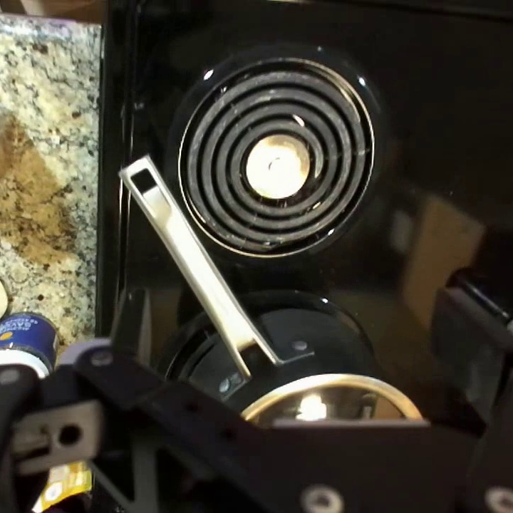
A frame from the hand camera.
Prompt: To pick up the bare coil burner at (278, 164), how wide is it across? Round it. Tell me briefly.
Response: Looks like 0.16 metres.

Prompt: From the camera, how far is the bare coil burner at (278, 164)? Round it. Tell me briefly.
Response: Depth: 0.43 metres.

